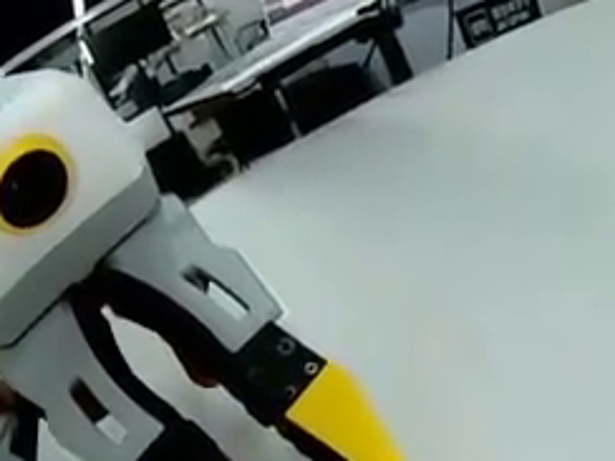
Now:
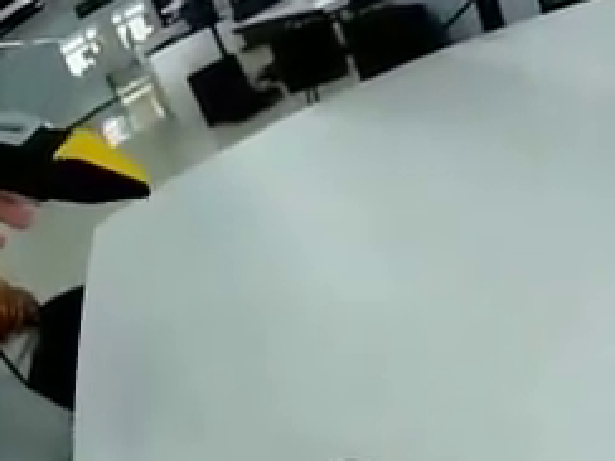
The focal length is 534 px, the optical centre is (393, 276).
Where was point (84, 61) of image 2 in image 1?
hidden
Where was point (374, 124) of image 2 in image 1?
[283, 190]
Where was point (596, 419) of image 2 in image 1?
[431, 412]
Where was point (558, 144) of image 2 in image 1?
[432, 186]
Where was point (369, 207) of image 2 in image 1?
[271, 264]
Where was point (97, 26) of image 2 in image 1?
hidden
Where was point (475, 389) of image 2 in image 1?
hidden
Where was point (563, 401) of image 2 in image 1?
[405, 402]
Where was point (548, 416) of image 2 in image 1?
[392, 415]
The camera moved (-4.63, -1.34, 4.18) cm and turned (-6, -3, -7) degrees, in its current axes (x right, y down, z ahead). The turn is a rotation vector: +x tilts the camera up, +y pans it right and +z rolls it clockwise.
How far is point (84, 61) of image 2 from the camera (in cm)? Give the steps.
In image 1: hidden, so can't triangulate
Depth by eye ≈ 371.4 cm
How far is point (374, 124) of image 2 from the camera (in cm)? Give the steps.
In image 1: (283, 190)
Lens distortion: small
Corrected for the turn = (283, 190) rotated by (6, 3, 7) degrees = (324, 121)
Shift in x = 324 - 374 = -50 px
Pixels from centre = 324 - 393 = -69 px
Depth = (focal length * move right - pixels from centre * move ahead) / shift = (534 * (-4.63) - (-69) * 4.18) / (-50) = (-2472.42 - (-288.42)) / (-50) = -2184 / (-50) = 43.7 cm
